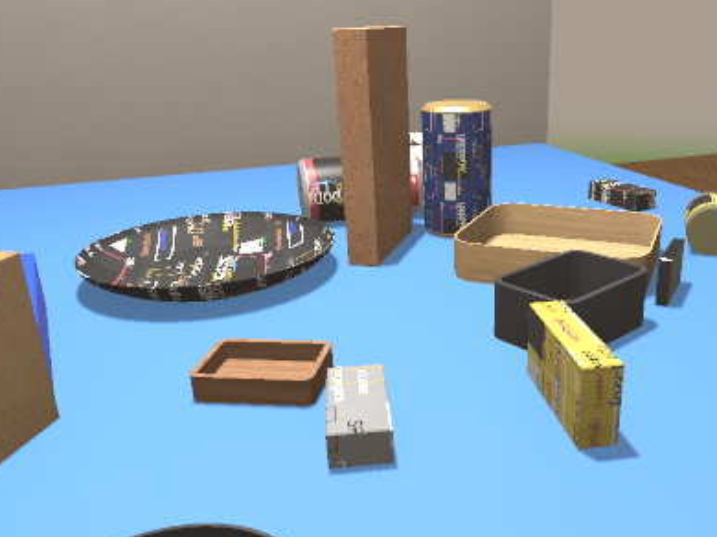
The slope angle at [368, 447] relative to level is 90 degrees.
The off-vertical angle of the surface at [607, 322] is 0 degrees.
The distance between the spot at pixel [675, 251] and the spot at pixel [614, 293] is 97 mm.
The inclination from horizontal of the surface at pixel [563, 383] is 90 degrees.
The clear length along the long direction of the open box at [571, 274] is 84 mm.
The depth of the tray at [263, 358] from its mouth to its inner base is 12 mm.
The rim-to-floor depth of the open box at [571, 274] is 35 mm.
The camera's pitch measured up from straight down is 71 degrees.
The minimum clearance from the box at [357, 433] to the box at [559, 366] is 85 mm.
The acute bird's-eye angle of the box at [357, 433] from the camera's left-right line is 88 degrees.
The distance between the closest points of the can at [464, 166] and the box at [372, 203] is 12 mm.
